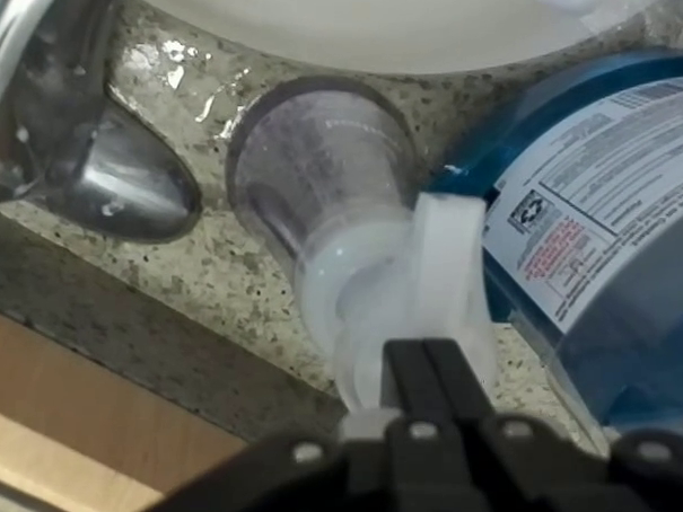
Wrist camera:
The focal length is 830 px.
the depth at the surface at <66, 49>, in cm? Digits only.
25.4
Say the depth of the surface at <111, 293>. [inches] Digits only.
13.3
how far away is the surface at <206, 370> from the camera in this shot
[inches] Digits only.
13.0
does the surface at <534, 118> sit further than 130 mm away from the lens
Yep
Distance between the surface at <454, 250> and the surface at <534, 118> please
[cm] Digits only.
15.6
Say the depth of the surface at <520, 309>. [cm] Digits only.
25.8
